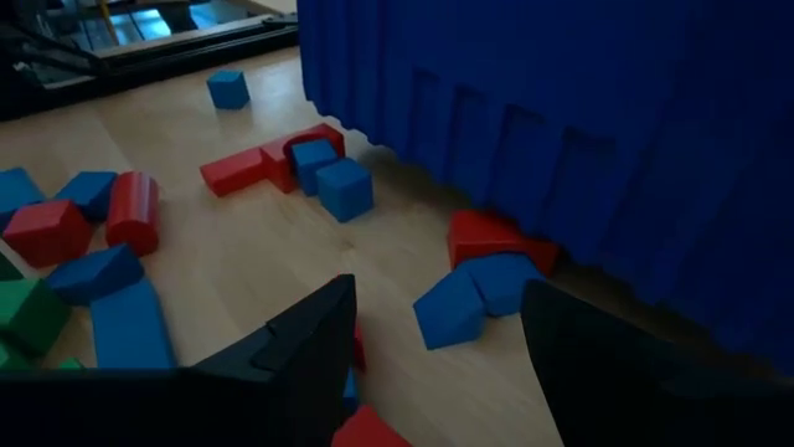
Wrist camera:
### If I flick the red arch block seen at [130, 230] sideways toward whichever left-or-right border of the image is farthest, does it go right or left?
right

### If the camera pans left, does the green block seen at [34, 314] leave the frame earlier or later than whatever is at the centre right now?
later

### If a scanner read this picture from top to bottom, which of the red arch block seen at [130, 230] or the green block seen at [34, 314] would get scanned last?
the green block

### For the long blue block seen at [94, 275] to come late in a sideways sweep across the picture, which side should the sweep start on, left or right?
right

